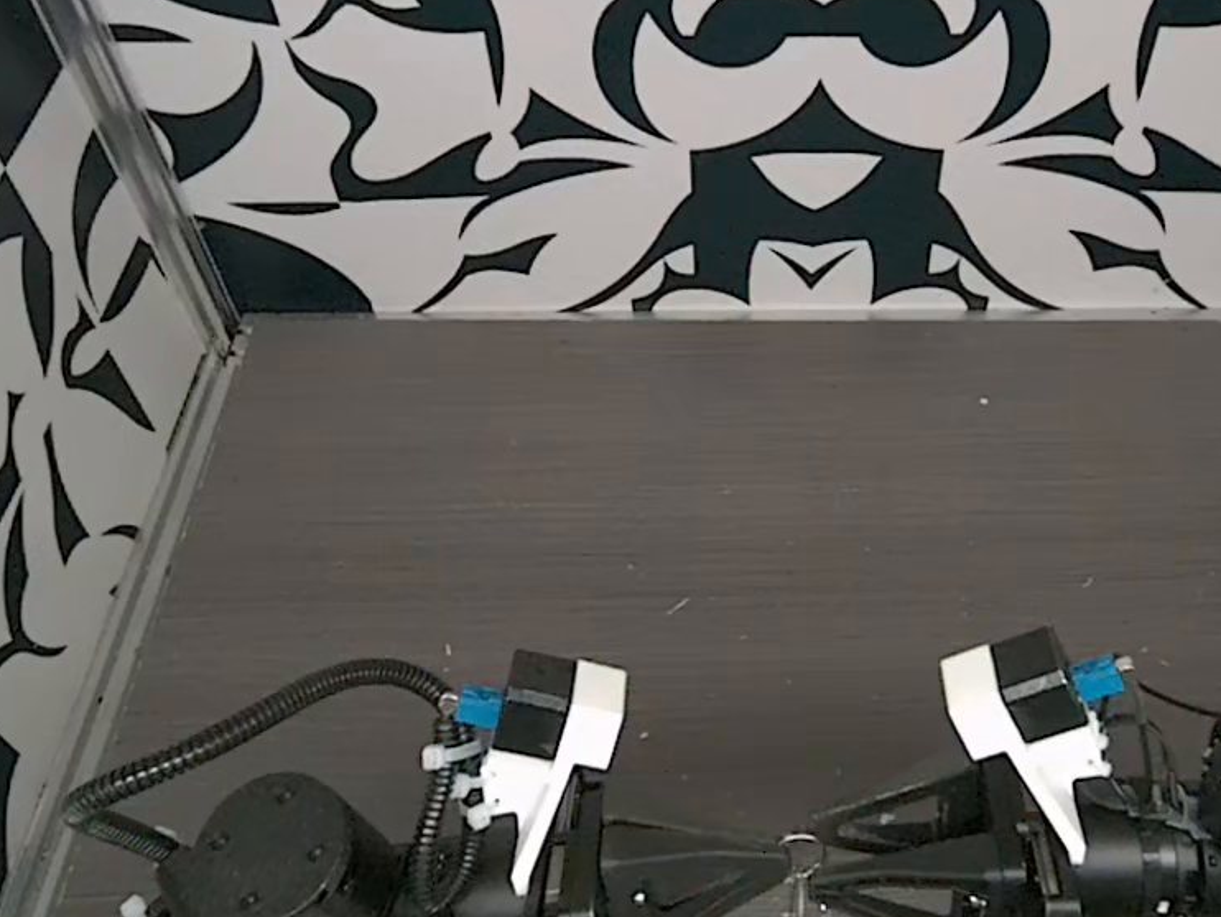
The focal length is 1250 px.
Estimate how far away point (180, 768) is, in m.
0.393
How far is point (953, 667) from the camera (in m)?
0.477
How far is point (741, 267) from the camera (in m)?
1.218
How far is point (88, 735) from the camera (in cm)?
100.6
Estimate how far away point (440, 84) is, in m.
1.071
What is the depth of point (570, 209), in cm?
117.5
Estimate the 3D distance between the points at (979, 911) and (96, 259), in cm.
92.7
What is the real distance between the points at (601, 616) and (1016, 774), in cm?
60.4
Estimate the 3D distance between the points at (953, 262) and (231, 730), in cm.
93.8
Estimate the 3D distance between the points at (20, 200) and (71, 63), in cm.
13.9
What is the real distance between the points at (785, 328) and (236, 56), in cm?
55.0
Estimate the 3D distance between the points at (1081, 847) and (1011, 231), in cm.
81.6
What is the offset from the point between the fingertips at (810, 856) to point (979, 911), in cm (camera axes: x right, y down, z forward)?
6.7, 1.5, -2.2
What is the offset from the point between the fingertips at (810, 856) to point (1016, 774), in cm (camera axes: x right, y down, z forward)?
7.5, -4.9, -5.5
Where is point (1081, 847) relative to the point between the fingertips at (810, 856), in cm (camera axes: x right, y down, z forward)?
10.4, -1.6, -3.8
